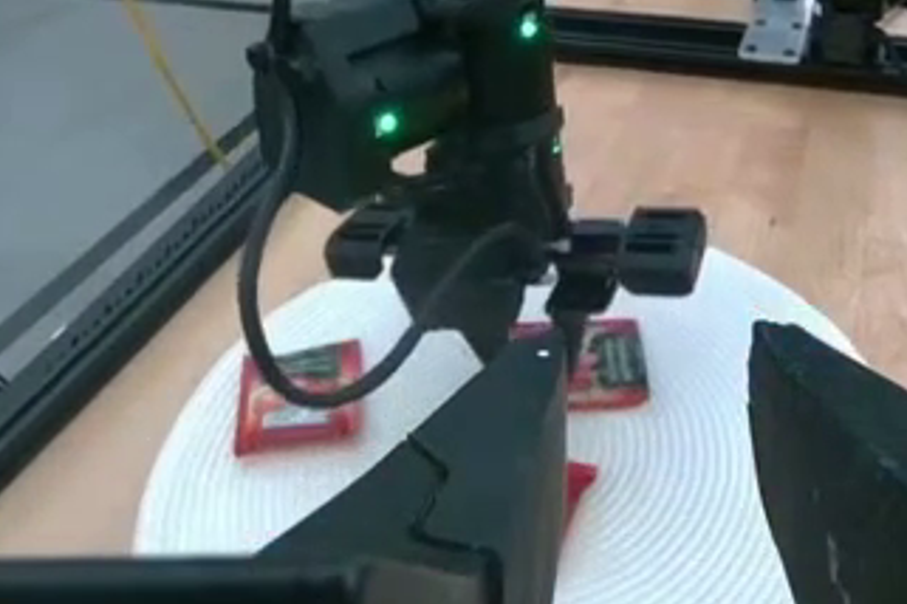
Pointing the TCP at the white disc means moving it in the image down.
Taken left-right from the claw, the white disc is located 3.6 centimetres right.
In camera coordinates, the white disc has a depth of 39.2 centimetres.
